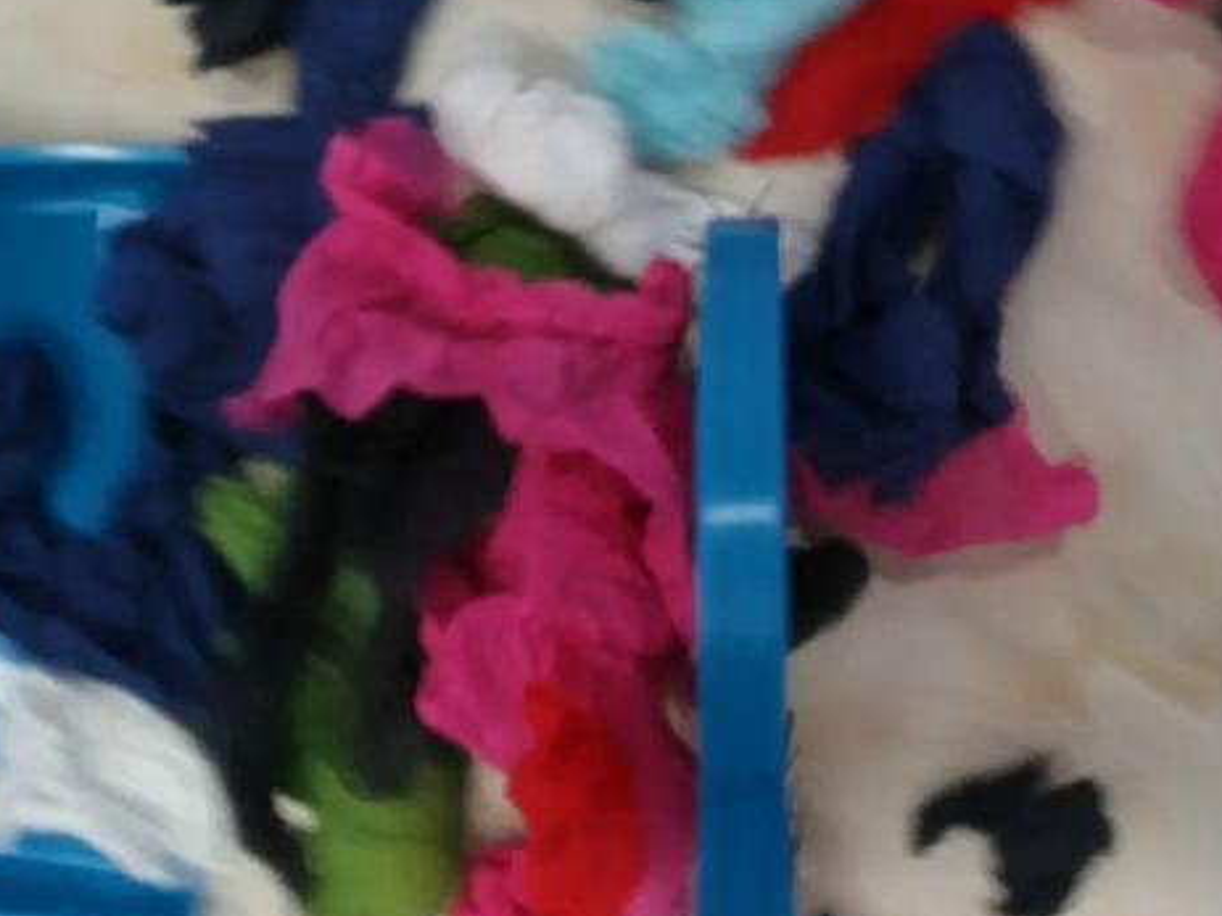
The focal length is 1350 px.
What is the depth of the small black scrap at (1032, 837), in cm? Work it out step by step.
Actual span ≈ 2.5 cm
Edges: (960, 782), (1084, 877)
Apparent span = √((1084 − 960)² + (877 − 782)²) = 156 px
Distance = focal length × actual span / apparent span = 1350 × 2.5 / 156 = 21.6 cm
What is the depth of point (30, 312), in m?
0.209
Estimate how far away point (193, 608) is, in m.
0.196
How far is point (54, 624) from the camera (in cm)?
19.0
